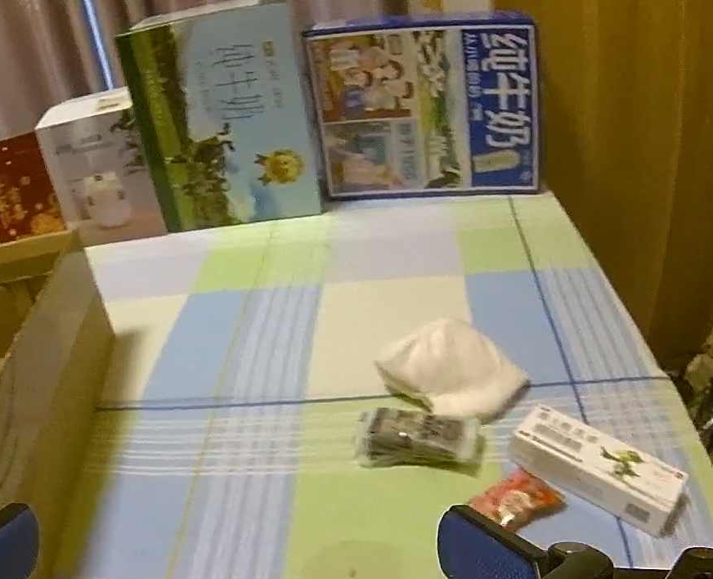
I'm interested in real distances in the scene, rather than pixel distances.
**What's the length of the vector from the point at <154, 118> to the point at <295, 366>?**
36.8 cm

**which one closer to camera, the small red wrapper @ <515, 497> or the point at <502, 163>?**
the small red wrapper @ <515, 497>

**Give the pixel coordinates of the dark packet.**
<417, 440>

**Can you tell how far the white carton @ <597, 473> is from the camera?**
37.1 cm

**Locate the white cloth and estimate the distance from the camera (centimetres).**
<454, 370>, 46.2 cm

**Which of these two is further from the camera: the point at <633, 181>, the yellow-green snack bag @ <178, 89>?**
not in this picture

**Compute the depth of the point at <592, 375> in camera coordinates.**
49.2 cm

